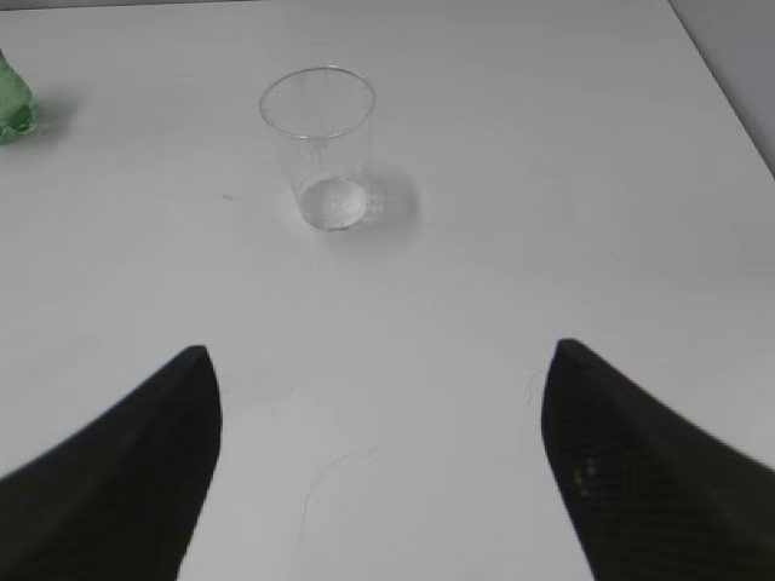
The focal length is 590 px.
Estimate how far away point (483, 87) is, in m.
0.511
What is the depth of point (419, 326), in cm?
37.0
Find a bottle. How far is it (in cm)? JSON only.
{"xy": [17, 105], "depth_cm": 48.4}
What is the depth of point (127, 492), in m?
0.082
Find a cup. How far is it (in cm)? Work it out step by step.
Pixel: (316, 109)
Edges: (304, 69), (362, 217)
Size in pixels = √((362 − 304)² + (217 − 69)²) = 159 px
Actual size ≈ 10.6 cm
Distance from the camera = focal length × actual size ÷ size in pixels = 590 × 10.6 ÷ 159 = 39.3 cm
